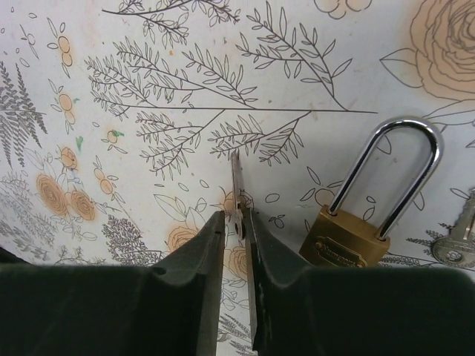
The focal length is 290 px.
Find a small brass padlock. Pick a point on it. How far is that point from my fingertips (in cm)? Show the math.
Where the fingertips would meet: pixel (235, 218), depth ~ 14.9 cm
Small brass padlock: pixel (342, 240), depth ~ 11.9 cm
Forward = object depth - fingertip depth = 11.9 - 14.9 = -3.0 cm
Right of the fingertips ~ 4.4 cm
Down from the fingertips ~ 0.5 cm
Straight-line distance = sqrt(forward**2 + right**2 + down**2) = sqrt((-3.0)**2 + 4.4**2 + 0.5**2) = 5.3 cm
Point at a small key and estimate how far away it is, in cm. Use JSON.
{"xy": [454, 250], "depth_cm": 11.1}
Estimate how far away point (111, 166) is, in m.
0.192
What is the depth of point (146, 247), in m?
0.210
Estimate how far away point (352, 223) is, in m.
0.121
